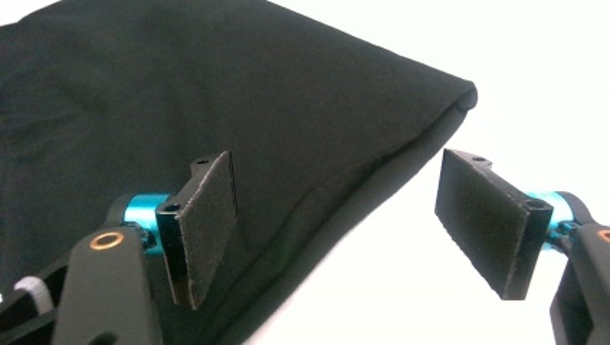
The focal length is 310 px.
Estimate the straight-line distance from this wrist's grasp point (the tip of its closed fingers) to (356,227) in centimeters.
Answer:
3.2

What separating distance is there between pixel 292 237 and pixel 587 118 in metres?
0.17

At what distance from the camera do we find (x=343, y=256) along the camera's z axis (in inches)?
5.03

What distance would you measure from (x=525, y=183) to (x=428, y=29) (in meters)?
0.15

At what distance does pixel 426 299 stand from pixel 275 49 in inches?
6.38

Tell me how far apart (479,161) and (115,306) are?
9.2 cm

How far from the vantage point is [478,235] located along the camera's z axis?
83 millimetres

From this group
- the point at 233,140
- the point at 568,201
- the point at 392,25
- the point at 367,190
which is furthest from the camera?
the point at 392,25

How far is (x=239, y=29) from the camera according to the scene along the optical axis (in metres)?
0.21

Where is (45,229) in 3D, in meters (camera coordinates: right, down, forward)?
(-0.118, 0.026, 0.141)

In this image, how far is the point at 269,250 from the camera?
0.423 feet

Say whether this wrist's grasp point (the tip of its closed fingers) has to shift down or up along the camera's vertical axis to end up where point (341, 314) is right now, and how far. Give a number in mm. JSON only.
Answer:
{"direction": "down", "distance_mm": 45}

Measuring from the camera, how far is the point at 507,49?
0.683 feet

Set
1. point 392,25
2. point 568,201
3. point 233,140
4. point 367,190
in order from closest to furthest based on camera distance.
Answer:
point 568,201
point 367,190
point 233,140
point 392,25

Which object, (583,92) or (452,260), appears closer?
(452,260)

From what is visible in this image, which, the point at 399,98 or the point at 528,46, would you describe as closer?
the point at 399,98

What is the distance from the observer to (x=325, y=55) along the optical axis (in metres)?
0.19

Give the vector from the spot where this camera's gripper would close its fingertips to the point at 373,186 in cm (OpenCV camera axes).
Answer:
(2.3, 0.0, 3.1)

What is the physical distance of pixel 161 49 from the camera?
0.22 m

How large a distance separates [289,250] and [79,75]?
197mm

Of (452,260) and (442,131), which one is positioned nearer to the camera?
(452,260)

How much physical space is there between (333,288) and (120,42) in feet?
0.76

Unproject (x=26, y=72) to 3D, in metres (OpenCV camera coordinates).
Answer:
(-0.201, -0.072, 0.224)

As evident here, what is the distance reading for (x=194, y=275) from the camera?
0.07m

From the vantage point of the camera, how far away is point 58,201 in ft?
0.51

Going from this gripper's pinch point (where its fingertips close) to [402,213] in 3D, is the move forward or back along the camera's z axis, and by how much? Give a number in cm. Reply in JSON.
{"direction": "forward", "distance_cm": 2.5}

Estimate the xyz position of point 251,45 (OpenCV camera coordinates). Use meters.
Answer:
(-0.035, -0.082, 0.202)
